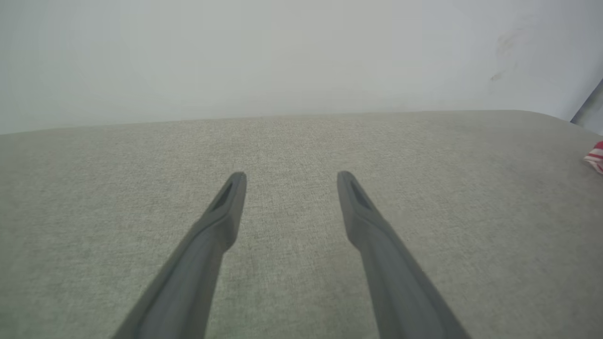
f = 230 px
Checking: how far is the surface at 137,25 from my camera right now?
38.9cm.
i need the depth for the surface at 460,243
16.1cm.
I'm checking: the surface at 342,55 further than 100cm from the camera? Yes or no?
No.
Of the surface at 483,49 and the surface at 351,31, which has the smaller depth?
The surface at 351,31.
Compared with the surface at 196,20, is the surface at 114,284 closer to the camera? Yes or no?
Yes.
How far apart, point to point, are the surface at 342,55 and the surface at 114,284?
51.7cm.
